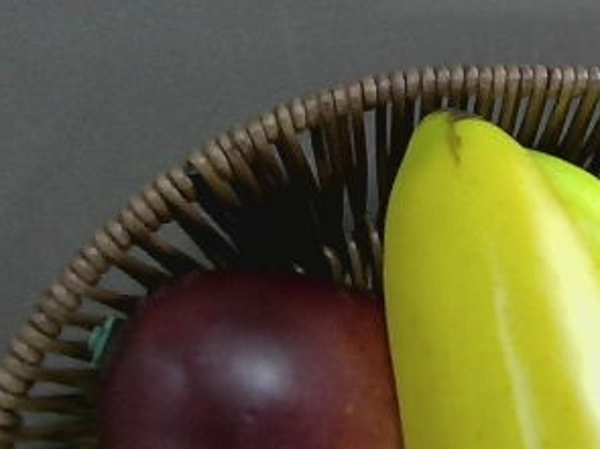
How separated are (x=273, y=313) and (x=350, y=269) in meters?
0.053

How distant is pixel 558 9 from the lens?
25.0cm

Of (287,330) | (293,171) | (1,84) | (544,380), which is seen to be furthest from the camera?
(1,84)

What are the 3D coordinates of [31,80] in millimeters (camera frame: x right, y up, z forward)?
(-65, 35, 232)

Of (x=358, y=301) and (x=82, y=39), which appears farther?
(x=82, y=39)

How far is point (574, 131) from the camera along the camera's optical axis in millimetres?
216

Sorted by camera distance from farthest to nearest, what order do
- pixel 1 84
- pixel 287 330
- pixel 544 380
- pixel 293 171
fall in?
1. pixel 1 84
2. pixel 293 171
3. pixel 287 330
4. pixel 544 380

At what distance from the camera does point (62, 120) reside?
234 millimetres

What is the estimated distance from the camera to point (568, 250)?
6.58 inches

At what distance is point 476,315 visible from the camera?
0.160m

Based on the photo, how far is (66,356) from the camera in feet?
0.660

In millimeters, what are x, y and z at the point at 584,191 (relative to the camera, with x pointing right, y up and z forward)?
(60, 7, 194)

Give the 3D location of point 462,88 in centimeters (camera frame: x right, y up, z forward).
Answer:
(3.6, 3.0, 20.2)

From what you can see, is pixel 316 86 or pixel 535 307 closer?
pixel 535 307

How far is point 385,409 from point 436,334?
2.5 centimetres

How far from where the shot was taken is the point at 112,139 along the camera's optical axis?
9.29 inches

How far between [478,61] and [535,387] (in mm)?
117

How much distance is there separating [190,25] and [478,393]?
12.5cm

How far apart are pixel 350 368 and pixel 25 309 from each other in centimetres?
9.3

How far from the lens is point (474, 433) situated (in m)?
0.157

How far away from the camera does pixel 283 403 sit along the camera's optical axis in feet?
0.595

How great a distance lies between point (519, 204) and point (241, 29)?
0.329 ft

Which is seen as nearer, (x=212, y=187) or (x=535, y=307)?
(x=535, y=307)
